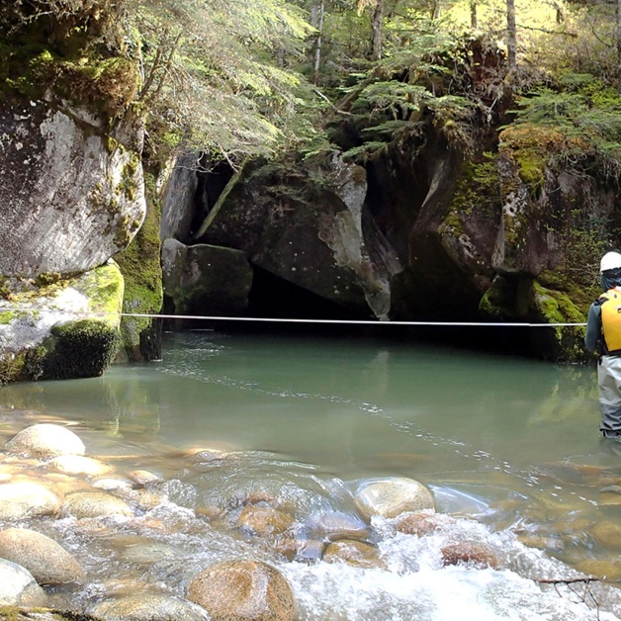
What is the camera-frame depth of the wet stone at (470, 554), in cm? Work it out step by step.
Opposite edges: (440, 552), (498, 556)
True size across the view ≈ 31.0 cm
Size in pixels = √((498 - 440)² + (556 - 552)²) = 58 px
Focal length ≈ 790 px
Depth = focal length × true size / size in pixels = 790 × 31.0 / 58 = 422.2 cm
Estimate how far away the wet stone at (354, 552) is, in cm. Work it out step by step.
Opposite edges: (323, 553), (384, 564)
True size across the view ≈ 33.6 cm
Size in pixels = √((384 - 323)² + (564 - 553)²) = 62 px
Depth = focal length × true size / size in pixels = 790 × 33.6 / 62 = 428.1 cm
